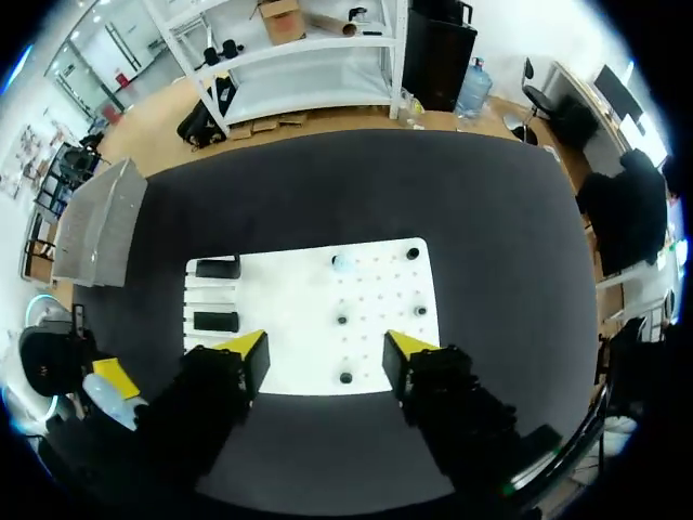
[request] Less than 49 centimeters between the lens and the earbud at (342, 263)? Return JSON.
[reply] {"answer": true}
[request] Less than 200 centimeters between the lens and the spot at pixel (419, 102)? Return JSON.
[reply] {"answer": true}
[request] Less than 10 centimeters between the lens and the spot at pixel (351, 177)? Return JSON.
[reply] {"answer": false}
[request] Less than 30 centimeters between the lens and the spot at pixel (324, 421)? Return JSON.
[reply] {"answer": true}
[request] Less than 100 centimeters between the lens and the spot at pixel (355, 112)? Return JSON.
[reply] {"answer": false}
